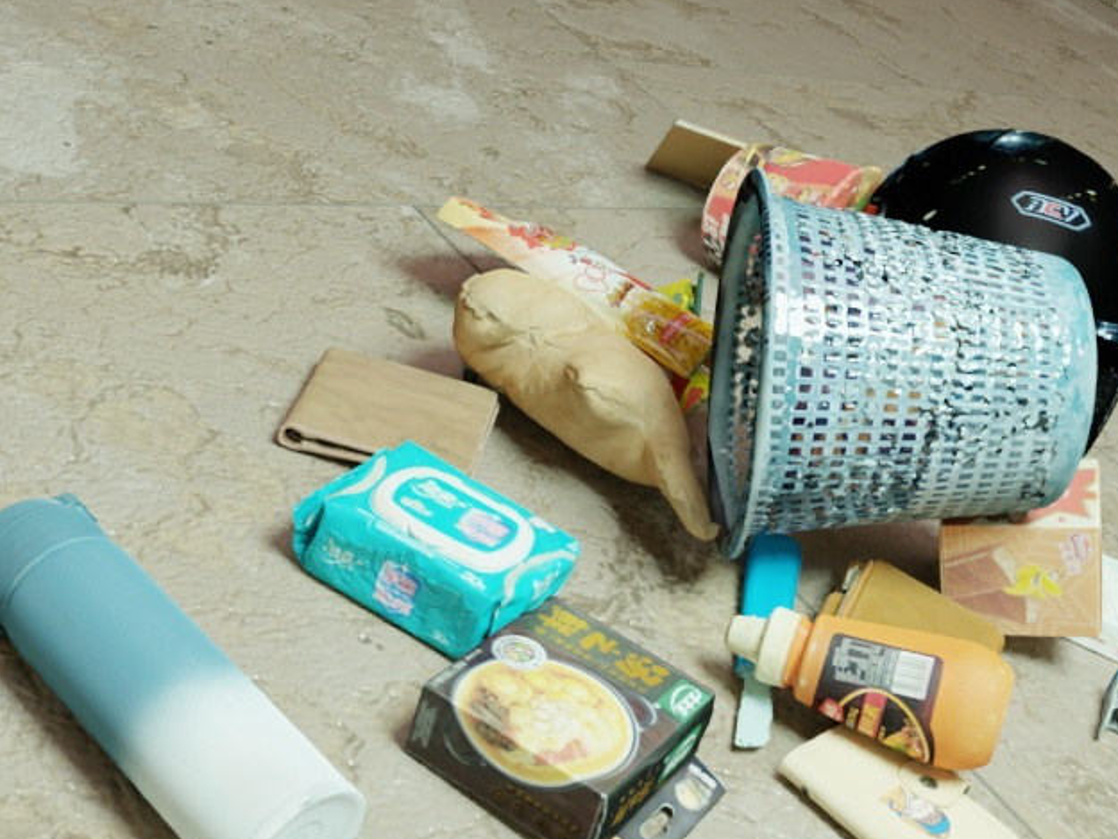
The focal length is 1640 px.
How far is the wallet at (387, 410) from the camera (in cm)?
97.6
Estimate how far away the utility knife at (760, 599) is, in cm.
92.6
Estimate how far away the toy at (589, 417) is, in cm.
100.6
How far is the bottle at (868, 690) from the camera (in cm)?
85.8
